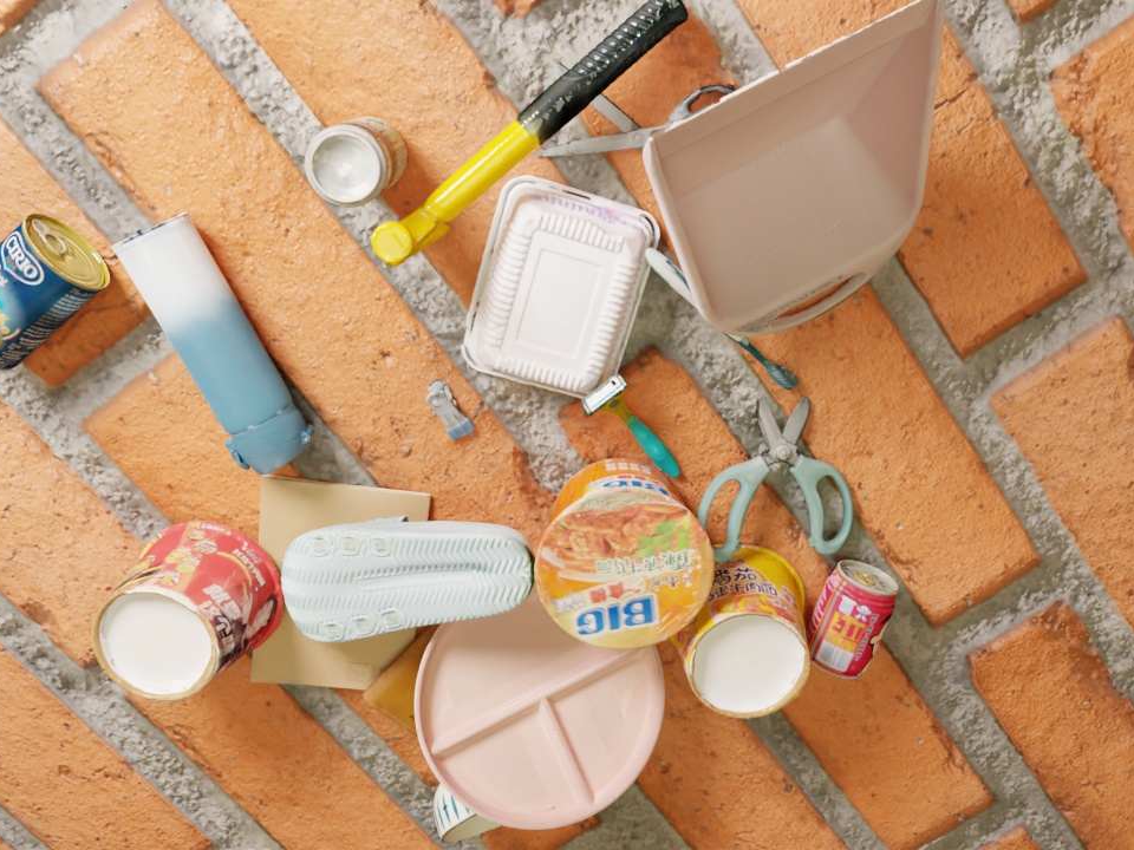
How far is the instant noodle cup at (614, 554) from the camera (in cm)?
94.8
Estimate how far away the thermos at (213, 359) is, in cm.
89.2
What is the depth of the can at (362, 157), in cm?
82.3
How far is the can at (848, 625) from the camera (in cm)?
101.5
